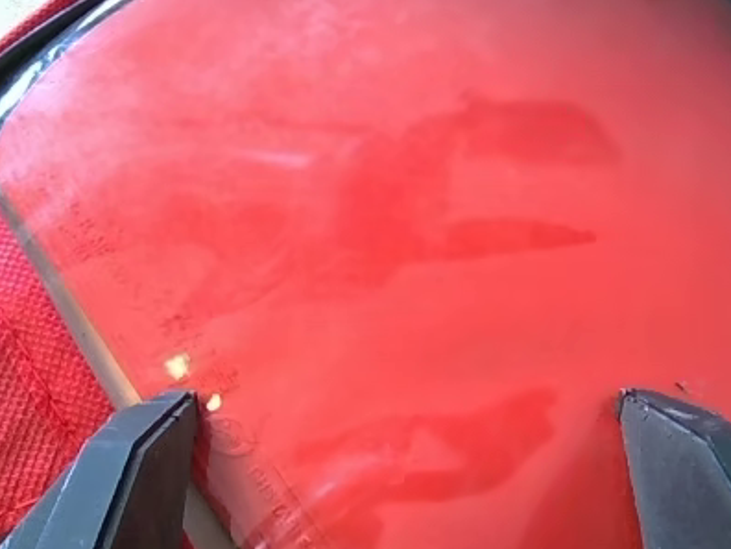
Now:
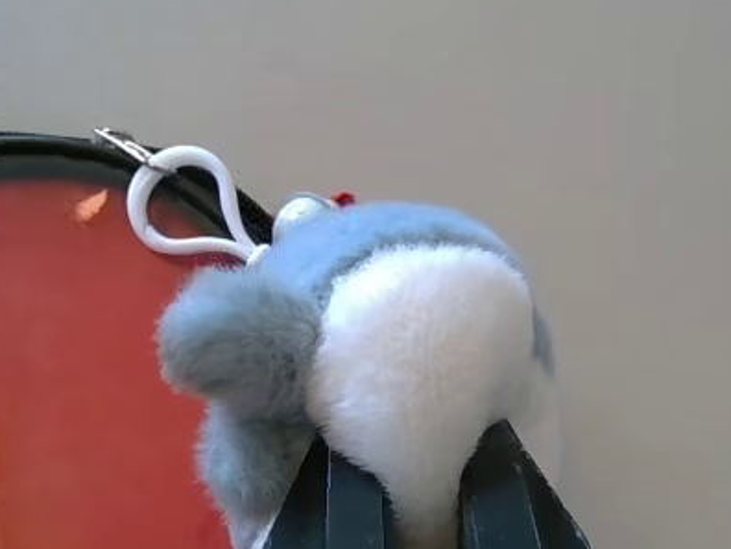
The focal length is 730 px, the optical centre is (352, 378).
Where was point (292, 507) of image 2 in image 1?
on the gripper
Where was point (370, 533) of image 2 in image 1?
on the gripper
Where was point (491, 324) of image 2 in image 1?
out of view
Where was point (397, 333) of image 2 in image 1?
out of view
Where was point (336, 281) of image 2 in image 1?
out of view
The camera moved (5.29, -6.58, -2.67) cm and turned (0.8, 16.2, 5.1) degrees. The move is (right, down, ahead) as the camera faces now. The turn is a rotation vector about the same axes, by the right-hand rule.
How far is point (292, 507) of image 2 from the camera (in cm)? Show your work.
Match in image 1: it moves with the camera, so can't triangulate
Estimated depth ≈ 9.6 cm
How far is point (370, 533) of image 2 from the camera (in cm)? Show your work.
Match in image 1: it moves with the camera, so can't triangulate
Estimated depth ≈ 8.8 cm
